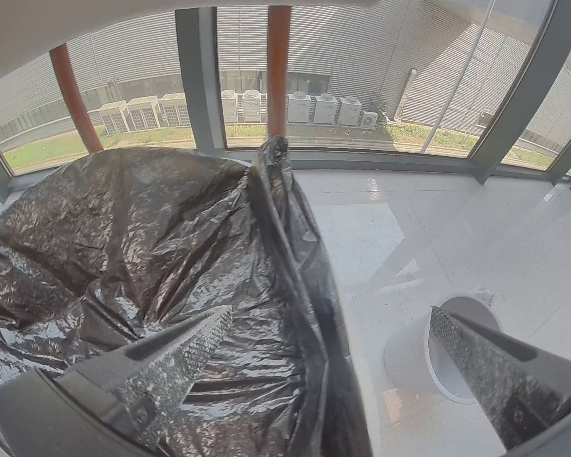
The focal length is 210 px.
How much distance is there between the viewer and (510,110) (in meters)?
0.601

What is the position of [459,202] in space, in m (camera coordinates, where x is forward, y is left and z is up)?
(0.892, -0.909, 0.125)

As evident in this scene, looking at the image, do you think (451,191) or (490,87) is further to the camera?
(451,191)

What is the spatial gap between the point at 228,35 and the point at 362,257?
837mm

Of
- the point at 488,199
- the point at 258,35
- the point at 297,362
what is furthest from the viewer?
the point at 488,199

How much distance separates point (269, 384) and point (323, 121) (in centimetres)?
85.5

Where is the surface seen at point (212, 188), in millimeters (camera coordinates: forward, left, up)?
(182, 64, 34)

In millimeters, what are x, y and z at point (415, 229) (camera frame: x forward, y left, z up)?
(774, -527, -10)

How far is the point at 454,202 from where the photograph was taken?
886 millimetres

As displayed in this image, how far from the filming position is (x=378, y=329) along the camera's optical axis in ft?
1.818

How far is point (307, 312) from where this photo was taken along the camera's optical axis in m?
0.128

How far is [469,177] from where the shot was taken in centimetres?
103.6

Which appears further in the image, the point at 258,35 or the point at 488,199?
the point at 488,199

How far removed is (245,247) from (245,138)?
0.760 meters

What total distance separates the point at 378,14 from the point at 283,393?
0.888m

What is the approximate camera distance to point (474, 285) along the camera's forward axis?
0.619 meters

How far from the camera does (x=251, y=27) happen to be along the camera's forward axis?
484 mm

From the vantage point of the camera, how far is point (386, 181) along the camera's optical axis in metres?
0.944

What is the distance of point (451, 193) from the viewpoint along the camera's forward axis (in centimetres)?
92.8

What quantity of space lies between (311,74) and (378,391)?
98.6cm

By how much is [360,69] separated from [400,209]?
1.936ft

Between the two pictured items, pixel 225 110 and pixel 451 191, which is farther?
pixel 451 191

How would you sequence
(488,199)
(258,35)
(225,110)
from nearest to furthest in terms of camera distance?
(258,35) < (225,110) < (488,199)
